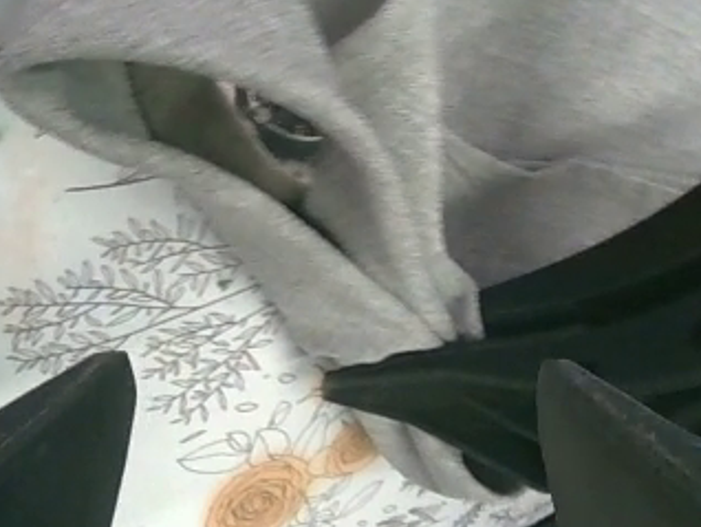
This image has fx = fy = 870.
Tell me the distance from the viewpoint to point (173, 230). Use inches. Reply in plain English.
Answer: About 8.8 inches.
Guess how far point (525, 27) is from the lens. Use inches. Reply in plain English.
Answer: I'd say 10.0 inches.
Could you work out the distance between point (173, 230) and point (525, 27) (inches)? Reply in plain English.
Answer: My estimate is 4.7 inches.
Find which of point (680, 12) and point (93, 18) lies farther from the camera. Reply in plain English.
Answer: Point (680, 12) is more distant.
